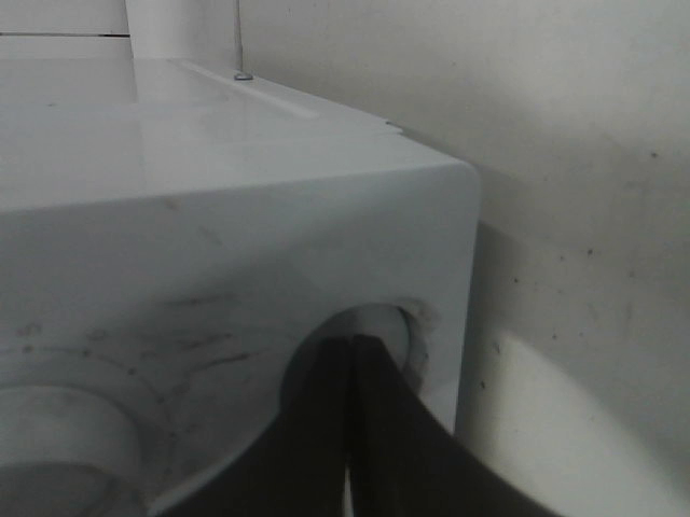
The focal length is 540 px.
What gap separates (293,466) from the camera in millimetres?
70

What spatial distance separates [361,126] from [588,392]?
0.275ft

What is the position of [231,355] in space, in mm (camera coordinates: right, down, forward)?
(-21, 22, 101)

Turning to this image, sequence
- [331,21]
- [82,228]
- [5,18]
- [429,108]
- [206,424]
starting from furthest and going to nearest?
[5,18], [331,21], [429,108], [206,424], [82,228]

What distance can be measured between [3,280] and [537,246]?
10.7 centimetres

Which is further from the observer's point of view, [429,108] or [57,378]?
[429,108]

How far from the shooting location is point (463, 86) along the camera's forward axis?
0.474ft

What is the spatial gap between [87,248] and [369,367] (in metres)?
0.052

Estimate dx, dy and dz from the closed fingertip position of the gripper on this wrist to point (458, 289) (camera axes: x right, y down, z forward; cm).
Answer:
(2.6, -2.0, 0.1)

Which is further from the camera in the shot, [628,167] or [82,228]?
[628,167]

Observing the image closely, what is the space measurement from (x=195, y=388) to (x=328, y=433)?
1.27 inches

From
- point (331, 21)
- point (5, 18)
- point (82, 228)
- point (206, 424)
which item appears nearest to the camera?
point (82, 228)

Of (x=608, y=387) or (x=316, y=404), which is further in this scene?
(x=608, y=387)

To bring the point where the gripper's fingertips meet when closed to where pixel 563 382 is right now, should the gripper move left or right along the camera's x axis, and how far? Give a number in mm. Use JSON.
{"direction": "right", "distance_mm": 51}

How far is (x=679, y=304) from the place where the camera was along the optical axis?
0.098 metres

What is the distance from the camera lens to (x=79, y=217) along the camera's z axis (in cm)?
8.2

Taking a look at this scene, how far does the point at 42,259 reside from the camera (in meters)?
0.081

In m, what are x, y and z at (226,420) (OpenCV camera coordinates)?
(-0.023, 0.035, 0.105)

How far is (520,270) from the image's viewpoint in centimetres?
13.4

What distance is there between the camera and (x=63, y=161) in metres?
0.100

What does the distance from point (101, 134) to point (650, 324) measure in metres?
0.121

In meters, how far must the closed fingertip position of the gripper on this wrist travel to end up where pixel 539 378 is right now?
0.049

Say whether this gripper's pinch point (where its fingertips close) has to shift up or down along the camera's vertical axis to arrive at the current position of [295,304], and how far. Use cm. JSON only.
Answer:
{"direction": "up", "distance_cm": 1.9}

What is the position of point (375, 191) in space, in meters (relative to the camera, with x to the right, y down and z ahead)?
(0.006, -0.009, 0.104)

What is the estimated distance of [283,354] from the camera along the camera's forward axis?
0.106 meters

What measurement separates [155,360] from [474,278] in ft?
0.295

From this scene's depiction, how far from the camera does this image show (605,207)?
0.359 feet
